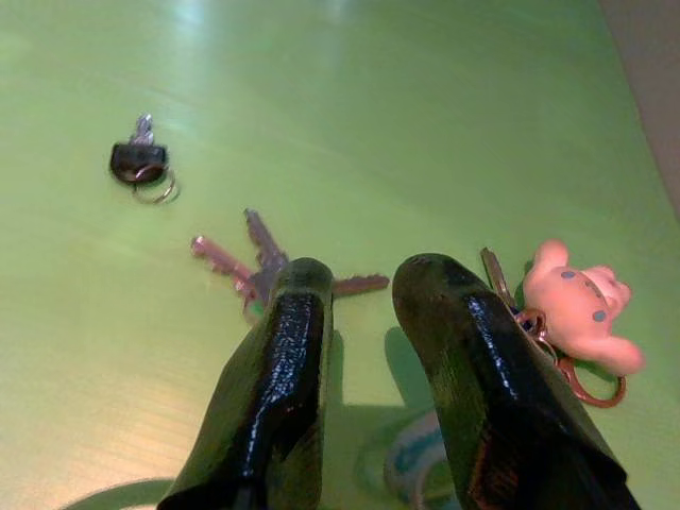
Estimate the depth separation of the spot at pixel 354,188 relative to the spot at pixel 20,388. 7.2 cm
Estimate the depth separation of the spot at pixel 352,278 relative to the spot at pixel 430,291. 6.9 cm
Estimate the depth separation of the spot at pixel 407,192 relative to the spot at pixel 78,156. 3.6 cm
